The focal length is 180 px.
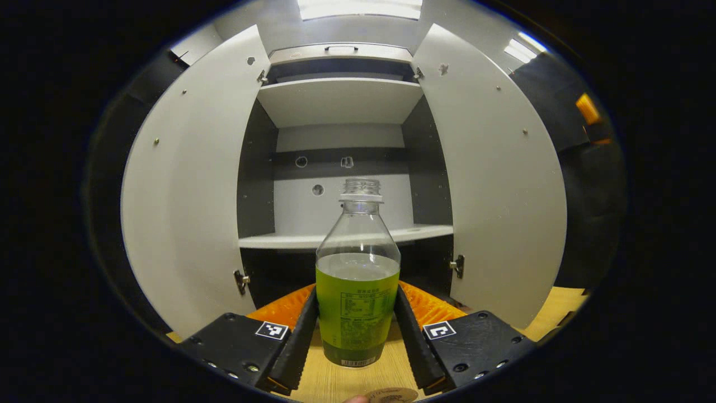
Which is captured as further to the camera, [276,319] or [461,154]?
[461,154]

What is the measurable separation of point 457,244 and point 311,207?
17.64 inches

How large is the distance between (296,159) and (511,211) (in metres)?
0.611

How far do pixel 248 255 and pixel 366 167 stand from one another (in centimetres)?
47.1

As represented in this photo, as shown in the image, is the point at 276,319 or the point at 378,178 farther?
the point at 378,178

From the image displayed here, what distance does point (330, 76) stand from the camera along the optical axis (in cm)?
47.8

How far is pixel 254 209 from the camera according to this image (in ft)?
1.312

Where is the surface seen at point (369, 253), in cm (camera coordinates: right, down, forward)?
(0.5, 3.4, 10.6)

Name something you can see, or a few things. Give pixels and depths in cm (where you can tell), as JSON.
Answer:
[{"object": "open cabinet", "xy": [341, 168], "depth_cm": 59.5}, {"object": "table", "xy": [335, 380]}, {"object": "bottle", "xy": [358, 290], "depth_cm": 9.3}]

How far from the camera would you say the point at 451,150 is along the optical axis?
0.344 metres

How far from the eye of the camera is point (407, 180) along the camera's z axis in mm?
630

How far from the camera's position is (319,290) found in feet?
0.355

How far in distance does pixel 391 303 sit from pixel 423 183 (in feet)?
1.533

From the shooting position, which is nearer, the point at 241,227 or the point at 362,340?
the point at 362,340

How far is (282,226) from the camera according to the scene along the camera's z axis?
560 millimetres

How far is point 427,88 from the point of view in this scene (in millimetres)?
361

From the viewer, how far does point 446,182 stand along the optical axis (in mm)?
390

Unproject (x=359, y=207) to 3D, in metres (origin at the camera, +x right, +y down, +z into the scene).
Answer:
(-0.001, 0.002, 0.122)
